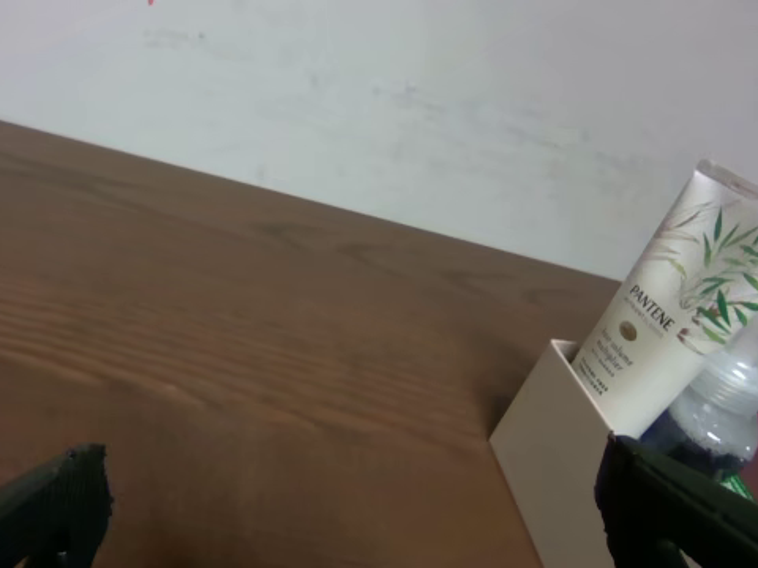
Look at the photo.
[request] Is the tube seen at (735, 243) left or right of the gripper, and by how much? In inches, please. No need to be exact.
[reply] Right: 7 in
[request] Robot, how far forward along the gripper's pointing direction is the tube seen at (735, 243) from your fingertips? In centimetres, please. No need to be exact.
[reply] About 14 cm
